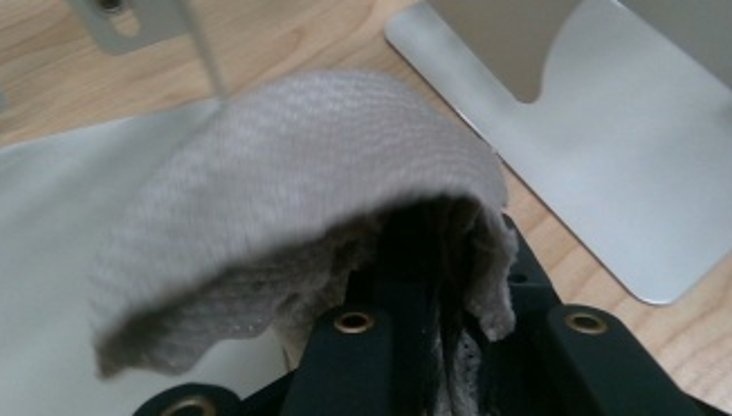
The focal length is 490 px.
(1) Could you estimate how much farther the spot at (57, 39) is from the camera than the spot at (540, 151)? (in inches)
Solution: 1.1
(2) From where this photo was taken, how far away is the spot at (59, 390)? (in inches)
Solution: 5.1
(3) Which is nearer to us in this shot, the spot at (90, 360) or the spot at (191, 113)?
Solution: spot at (90, 360)
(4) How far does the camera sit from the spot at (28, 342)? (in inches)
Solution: 5.4
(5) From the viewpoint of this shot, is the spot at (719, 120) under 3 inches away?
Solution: no
